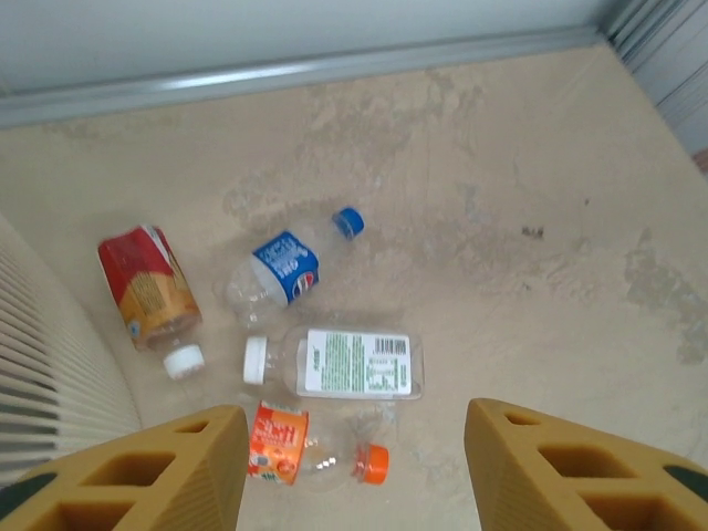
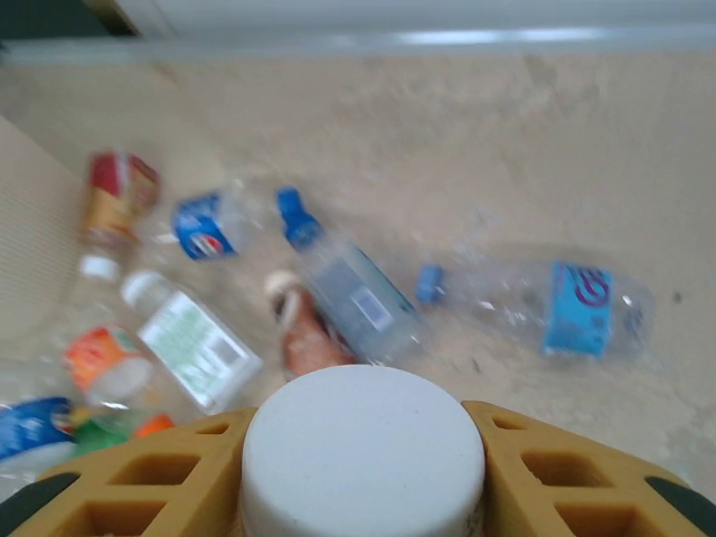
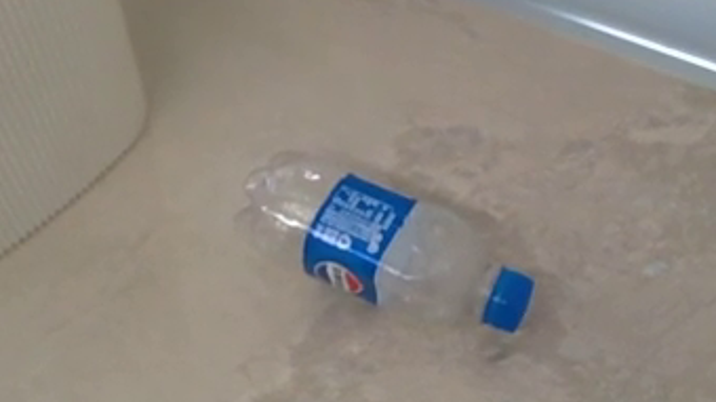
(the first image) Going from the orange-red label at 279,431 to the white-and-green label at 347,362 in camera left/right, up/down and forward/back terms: 0.052m right, 0.042m up and 0.049m forward.
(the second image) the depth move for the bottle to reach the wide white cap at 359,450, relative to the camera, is closer
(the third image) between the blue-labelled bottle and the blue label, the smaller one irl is the blue label.
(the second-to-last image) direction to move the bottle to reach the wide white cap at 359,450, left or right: left
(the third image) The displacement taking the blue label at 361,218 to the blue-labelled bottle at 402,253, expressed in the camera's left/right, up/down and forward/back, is 0.021m right, 0.018m down and 0.005m back.
